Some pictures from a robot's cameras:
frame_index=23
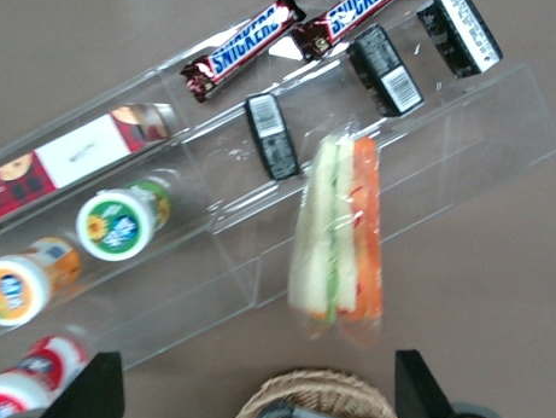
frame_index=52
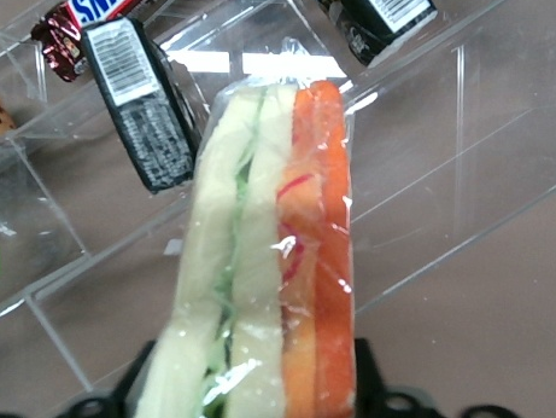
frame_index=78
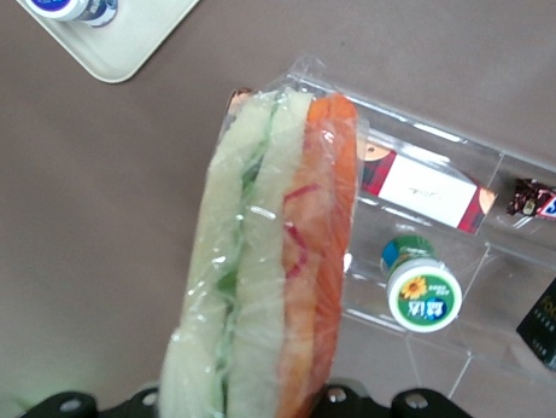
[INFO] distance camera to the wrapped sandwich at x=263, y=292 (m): 0.120
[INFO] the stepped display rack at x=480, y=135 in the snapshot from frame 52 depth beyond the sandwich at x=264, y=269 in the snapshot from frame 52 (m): 0.205
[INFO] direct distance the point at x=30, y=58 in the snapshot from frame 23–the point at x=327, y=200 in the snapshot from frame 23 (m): 0.387
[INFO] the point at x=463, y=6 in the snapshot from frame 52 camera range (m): 0.315
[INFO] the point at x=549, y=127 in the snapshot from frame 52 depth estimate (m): 0.324
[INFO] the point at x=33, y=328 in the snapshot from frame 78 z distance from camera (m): 0.583
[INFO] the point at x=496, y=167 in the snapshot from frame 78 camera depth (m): 0.483
